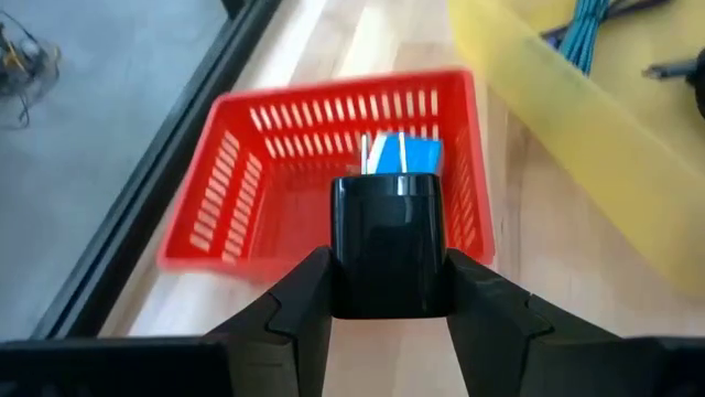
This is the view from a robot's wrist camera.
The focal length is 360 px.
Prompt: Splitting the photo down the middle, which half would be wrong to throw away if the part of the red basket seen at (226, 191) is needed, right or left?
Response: Left

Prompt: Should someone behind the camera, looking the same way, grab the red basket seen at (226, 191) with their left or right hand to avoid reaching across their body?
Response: Left

